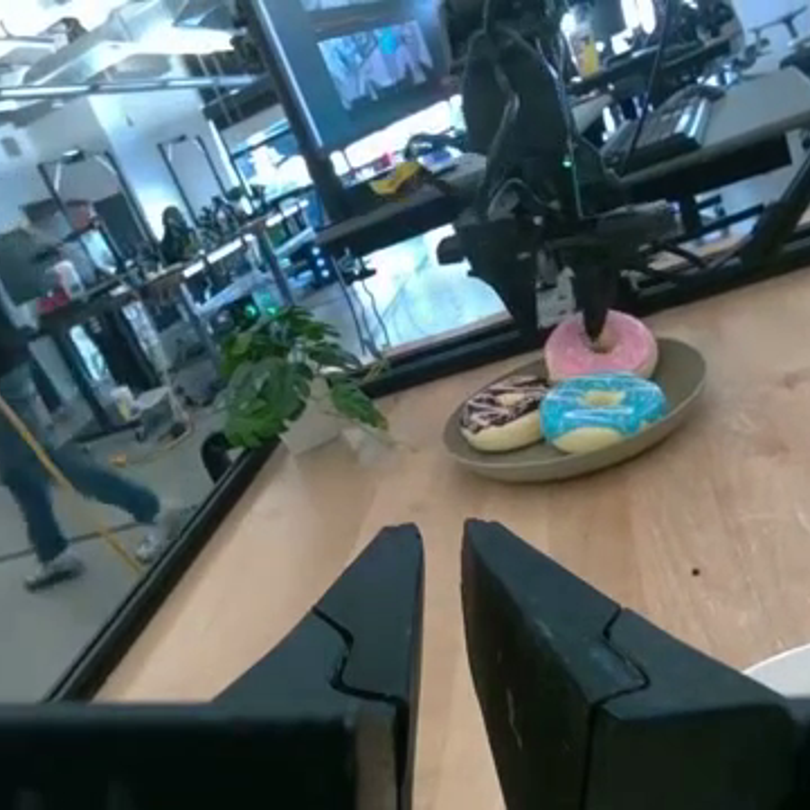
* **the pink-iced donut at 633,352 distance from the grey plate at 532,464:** 0.132 m
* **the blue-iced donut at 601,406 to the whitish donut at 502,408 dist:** 0.087 m
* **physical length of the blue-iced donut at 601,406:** 0.079 m
